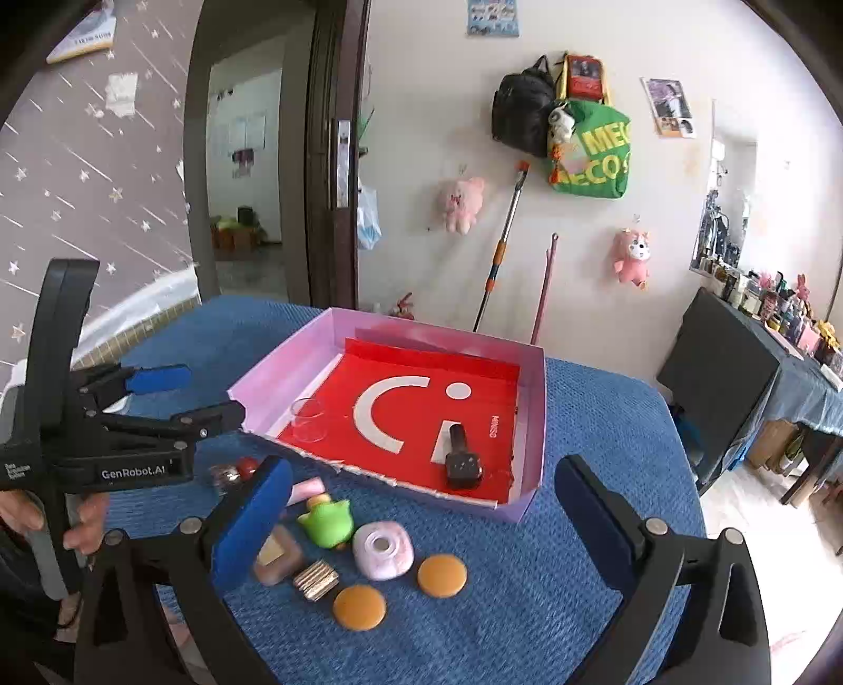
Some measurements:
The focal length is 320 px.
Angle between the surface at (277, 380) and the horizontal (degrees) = 85
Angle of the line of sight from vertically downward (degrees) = 59
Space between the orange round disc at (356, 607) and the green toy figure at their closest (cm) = 4.0
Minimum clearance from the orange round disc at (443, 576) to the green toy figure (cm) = 6.3
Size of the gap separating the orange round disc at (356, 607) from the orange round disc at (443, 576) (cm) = 3.1
